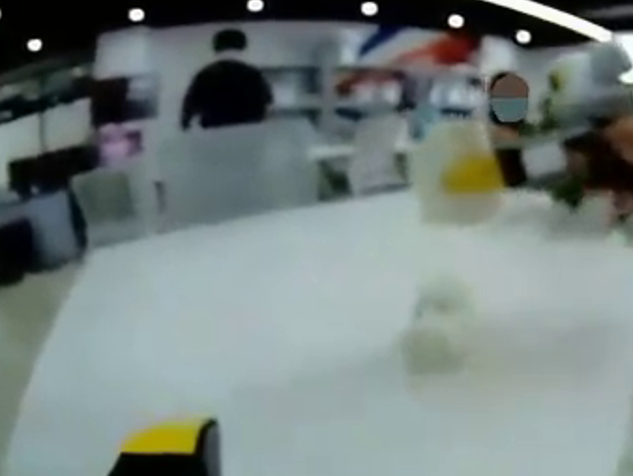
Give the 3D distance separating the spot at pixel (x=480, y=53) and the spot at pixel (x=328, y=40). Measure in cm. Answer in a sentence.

The straight-line distance between the spot at pixel (x=480, y=53) and the spot at pixel (x=328, y=40) is 264.6 centimetres.

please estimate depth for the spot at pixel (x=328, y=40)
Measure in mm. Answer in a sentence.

The range from the camera to the spot at pixel (x=328, y=40) is 5158 millimetres.

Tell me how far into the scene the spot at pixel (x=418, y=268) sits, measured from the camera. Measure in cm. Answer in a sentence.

Looking through the camera, the spot at pixel (x=418, y=268) is about 62.8 centimetres away.

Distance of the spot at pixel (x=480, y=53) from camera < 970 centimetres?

Yes

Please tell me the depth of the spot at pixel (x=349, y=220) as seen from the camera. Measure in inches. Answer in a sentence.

The camera is separated from the spot at pixel (x=349, y=220) by 38.6 inches.

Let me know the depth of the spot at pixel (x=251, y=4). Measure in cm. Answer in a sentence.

Along the camera's viewing axis, the spot at pixel (x=251, y=4) is 466.5 centimetres out.

